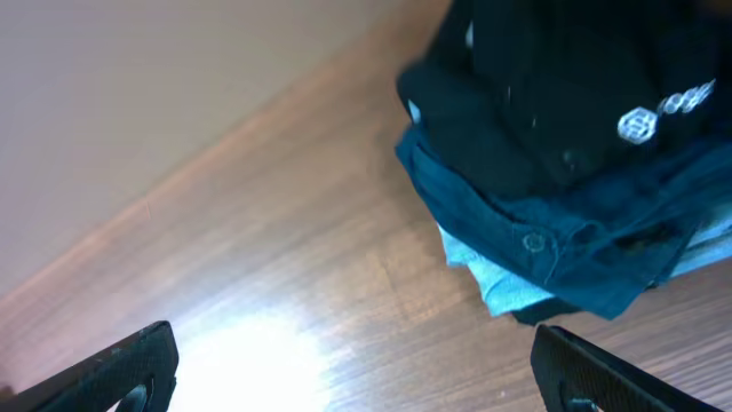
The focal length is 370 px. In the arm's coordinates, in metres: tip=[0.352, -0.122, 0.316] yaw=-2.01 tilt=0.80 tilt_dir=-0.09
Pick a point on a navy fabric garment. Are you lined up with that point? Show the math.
Navy fabric garment: at (555, 239)
Where the gripper would land if lowered vertically: (469, 329)
Error right in the picture ≈ 0.077 m
Error up in the picture ≈ 0.065 m
Picture right, in the arm's axes = (cos(yaw), sin(yaw)) = (cos(-2.01), sin(-2.01)) = (-0.425, -0.905)
Picture up, in the arm's axes = (-sin(yaw), cos(yaw)) = (0.905, -0.425)
Move = error right × picture right + error up × picture up = 0.077 × (-0.425, -0.905) + 0.065 × (0.905, -0.425) = (0.026, -0.097) m
Goal = tip + move = (0.352, -0.122) + (0.026, -0.097) = (0.378, -0.219) m
Length of the move = √(0.026² + (-0.097)²) = 0.100 m
Lined up (within 0.02 m)? 0.100 ≥ 0.02, so no
